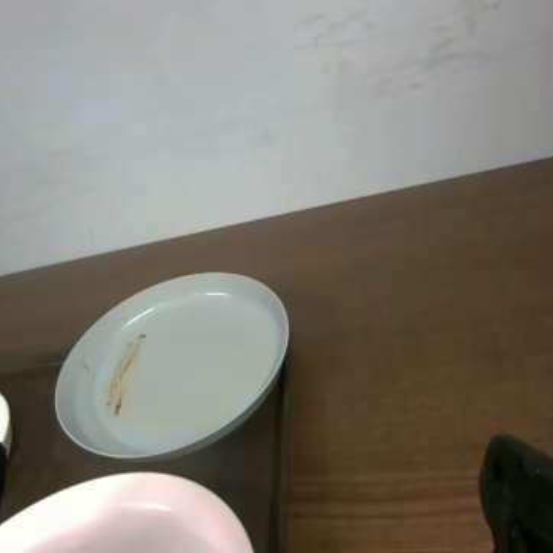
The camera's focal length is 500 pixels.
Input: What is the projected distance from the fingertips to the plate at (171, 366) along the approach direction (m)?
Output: Approx. 0.262 m.
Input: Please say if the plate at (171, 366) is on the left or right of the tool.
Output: Left.
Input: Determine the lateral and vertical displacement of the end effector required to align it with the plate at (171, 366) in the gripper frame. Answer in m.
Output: 0.057 m left, then 0.162 m down.
